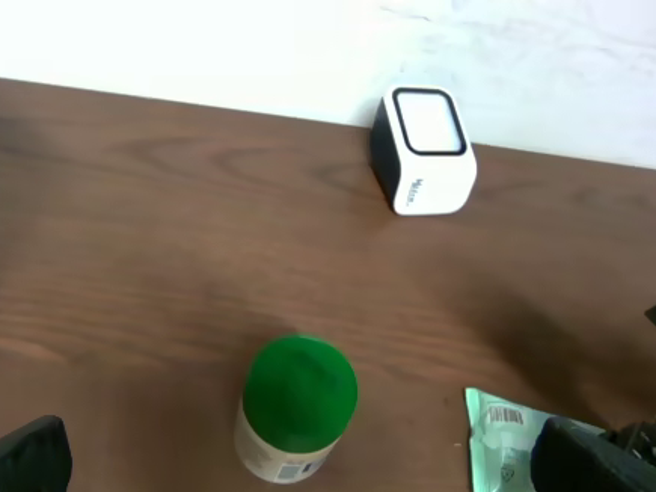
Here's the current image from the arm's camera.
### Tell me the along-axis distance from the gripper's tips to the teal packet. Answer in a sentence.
It's 18.4 centimetres.

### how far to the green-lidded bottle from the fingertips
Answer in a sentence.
That's about 18.3 centimetres.

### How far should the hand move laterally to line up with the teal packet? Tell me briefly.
For the teal packet: 14.4 centimetres to the right.

